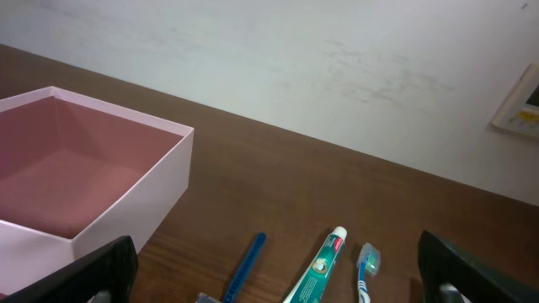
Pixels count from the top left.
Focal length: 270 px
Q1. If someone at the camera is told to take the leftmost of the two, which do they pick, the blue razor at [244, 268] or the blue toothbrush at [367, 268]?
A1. the blue razor

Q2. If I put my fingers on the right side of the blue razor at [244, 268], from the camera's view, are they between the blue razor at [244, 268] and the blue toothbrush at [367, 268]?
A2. yes

